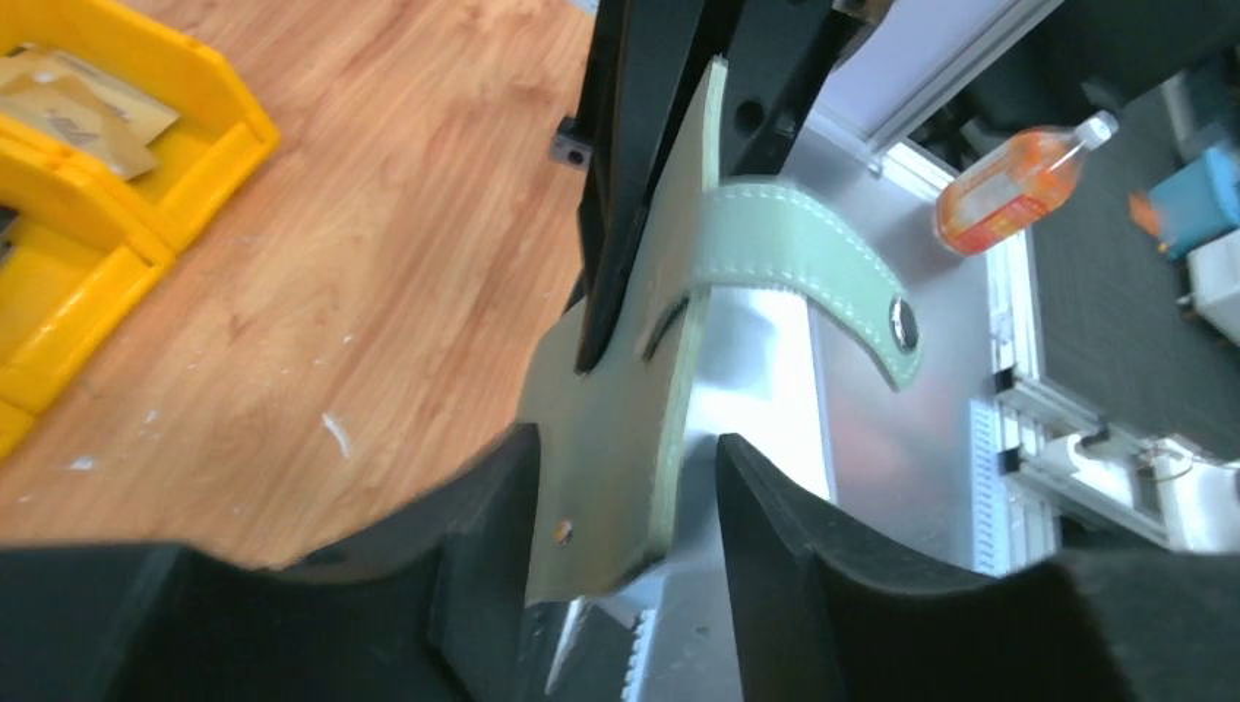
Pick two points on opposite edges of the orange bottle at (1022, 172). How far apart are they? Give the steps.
True size ≈ 9.9 cm
Edge pixels: (1003, 143), (1049, 213)
Size in pixels = √((1049 - 1003)² + (213 - 143)²) = 84 px
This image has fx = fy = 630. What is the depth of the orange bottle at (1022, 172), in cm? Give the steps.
Distance = focal length · true size / size in pixels = 630 · 9.9 / 84 = 74.2 cm
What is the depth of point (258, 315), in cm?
43.5
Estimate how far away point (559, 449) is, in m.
0.18
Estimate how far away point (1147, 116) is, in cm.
397.0
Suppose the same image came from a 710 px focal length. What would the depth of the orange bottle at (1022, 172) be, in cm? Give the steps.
Distance = focal length · true size / size in pixels = 710 · 9.9 / 84 = 83.7 cm
